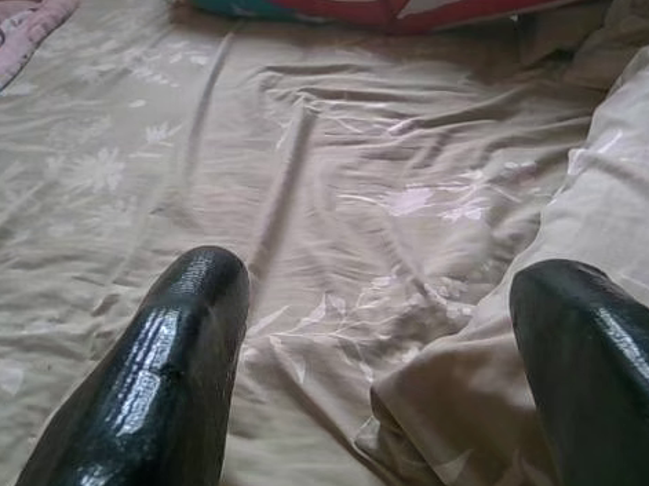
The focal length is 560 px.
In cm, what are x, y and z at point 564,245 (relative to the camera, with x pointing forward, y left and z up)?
(40.5, -17.8, -0.2)

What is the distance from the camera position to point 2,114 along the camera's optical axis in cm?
80.5

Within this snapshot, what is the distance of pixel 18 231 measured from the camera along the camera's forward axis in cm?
60.6

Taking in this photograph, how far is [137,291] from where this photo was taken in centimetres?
52.5

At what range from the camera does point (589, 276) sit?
86 mm

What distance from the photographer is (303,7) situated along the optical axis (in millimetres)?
916

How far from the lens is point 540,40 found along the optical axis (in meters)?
0.777

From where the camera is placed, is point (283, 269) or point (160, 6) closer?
point (283, 269)

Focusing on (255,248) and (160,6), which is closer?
(255,248)

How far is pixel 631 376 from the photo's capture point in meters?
0.064

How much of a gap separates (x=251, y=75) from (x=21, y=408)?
56.3 cm

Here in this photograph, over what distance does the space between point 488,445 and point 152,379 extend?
1.009ft

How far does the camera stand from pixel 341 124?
0.722 metres

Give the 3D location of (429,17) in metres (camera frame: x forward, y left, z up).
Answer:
(0.839, -0.159, 0.344)

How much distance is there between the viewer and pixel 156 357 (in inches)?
2.57

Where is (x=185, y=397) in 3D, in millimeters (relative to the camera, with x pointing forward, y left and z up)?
(64, 16, -18)

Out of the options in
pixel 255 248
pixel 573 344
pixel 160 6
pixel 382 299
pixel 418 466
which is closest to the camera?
pixel 573 344

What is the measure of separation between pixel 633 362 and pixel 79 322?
511mm

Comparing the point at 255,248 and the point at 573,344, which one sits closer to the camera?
the point at 573,344

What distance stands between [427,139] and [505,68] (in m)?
0.211

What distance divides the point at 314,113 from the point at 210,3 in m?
0.403

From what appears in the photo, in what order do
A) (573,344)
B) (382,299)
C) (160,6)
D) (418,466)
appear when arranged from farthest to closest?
1. (160,6)
2. (382,299)
3. (418,466)
4. (573,344)

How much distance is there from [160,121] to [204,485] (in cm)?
74.3
